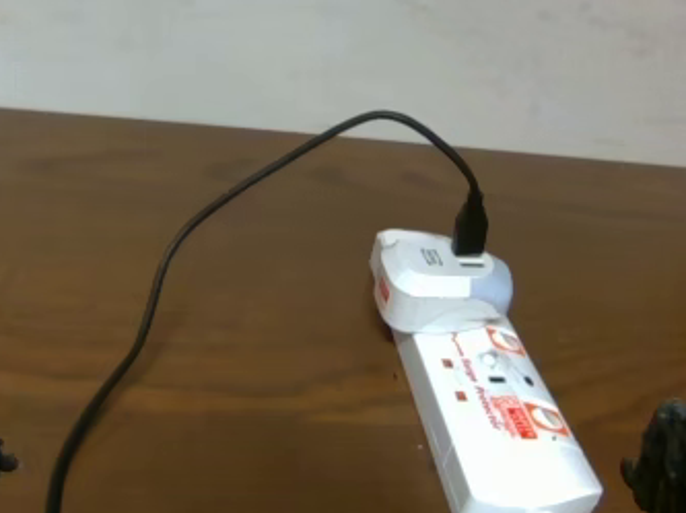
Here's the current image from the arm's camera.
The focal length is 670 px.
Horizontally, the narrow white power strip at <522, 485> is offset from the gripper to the right.
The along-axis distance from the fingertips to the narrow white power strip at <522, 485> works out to 0.14 metres.
